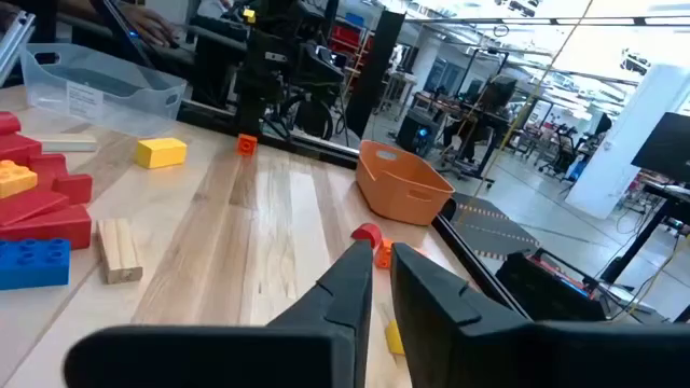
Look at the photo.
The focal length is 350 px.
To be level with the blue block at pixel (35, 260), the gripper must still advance 0.12 m.
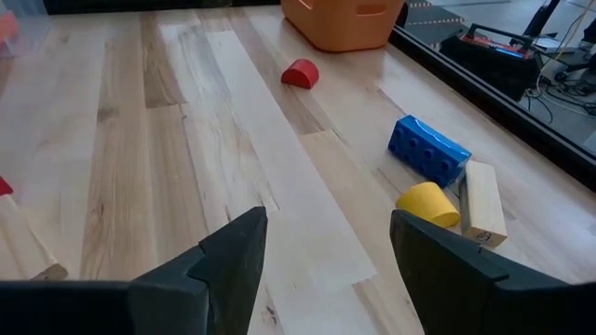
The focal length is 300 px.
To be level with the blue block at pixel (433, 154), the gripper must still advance 0.14 m.
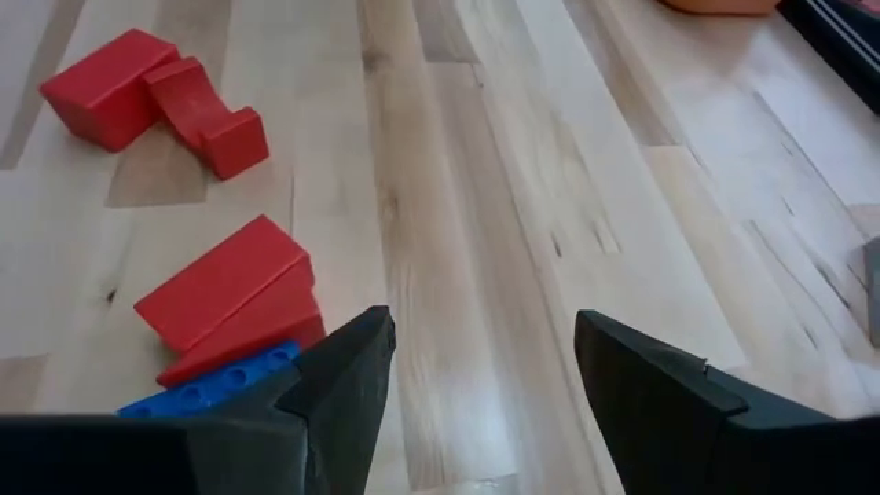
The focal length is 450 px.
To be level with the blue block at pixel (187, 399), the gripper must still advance 0.03 m.
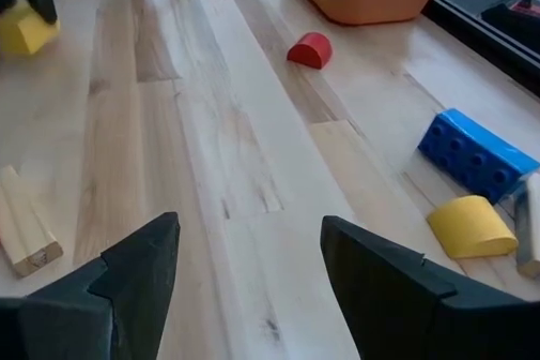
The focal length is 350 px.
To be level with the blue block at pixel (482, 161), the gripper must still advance 0.12 m.
